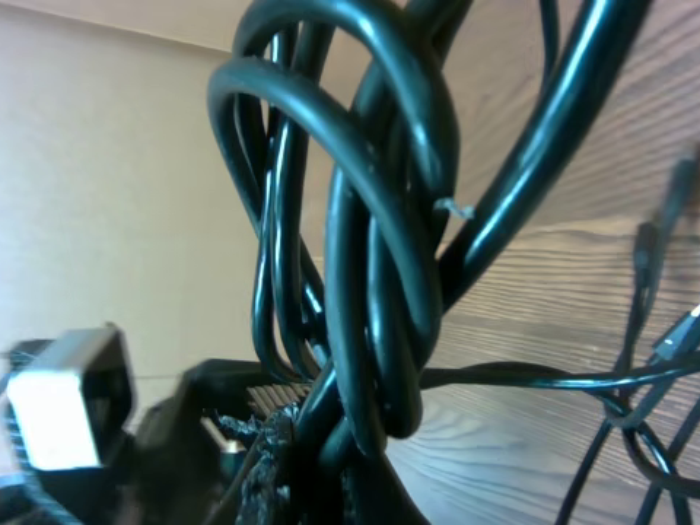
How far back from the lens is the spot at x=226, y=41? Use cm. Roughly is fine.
83 centimeters
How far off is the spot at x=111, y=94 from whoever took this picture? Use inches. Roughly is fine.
34 inches
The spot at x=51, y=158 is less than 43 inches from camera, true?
yes
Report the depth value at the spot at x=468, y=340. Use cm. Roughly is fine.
43 centimeters
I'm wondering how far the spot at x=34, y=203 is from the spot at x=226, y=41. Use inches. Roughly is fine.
17 inches
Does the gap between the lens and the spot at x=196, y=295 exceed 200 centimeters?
no
